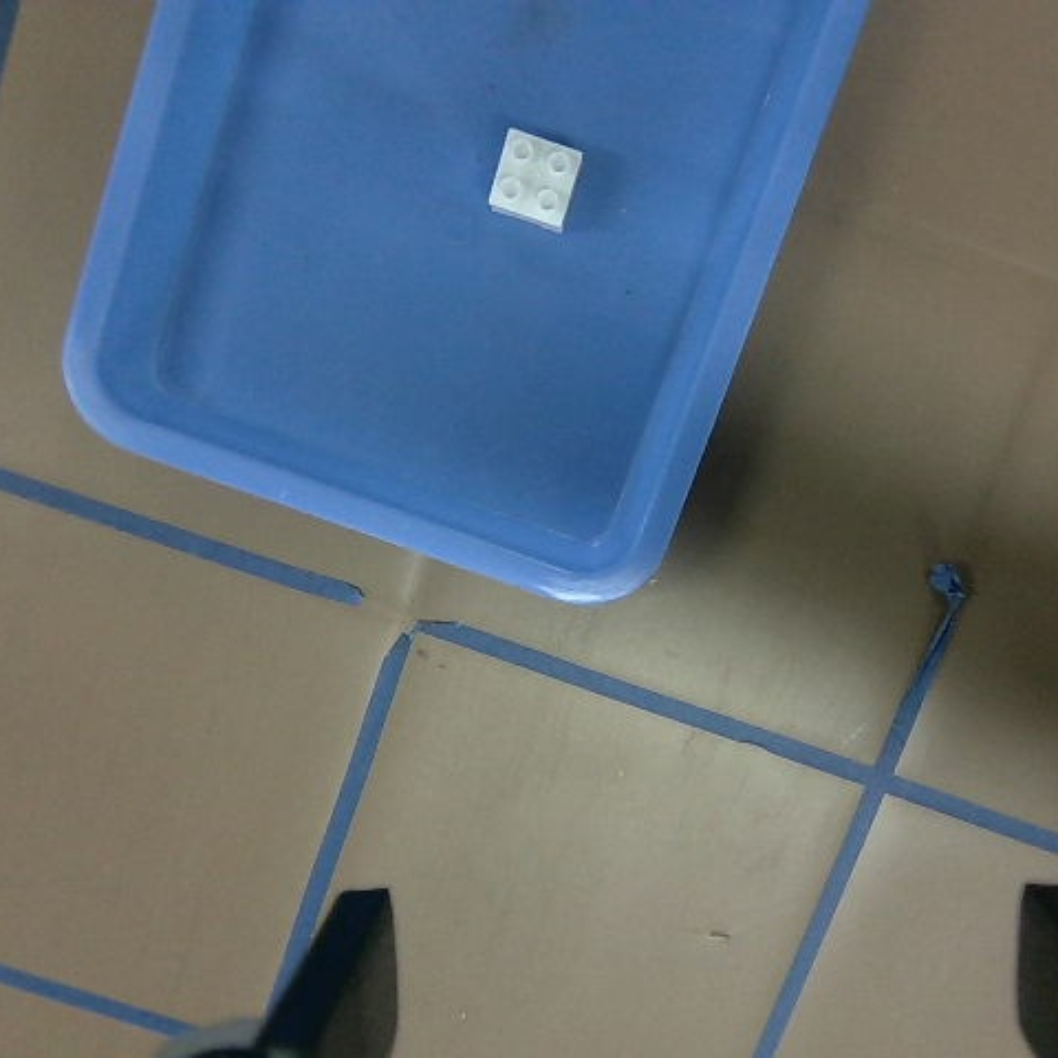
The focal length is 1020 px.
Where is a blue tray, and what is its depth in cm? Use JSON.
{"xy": [314, 329], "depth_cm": 46.6}
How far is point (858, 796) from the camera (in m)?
0.506
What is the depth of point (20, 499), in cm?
47.8
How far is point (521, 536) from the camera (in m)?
0.456
